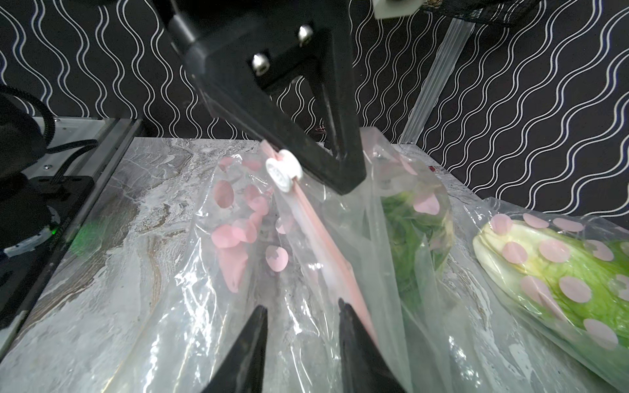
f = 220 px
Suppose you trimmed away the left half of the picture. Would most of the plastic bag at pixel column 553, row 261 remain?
yes
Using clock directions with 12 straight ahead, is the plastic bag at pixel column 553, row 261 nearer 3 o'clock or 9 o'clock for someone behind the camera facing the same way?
3 o'clock
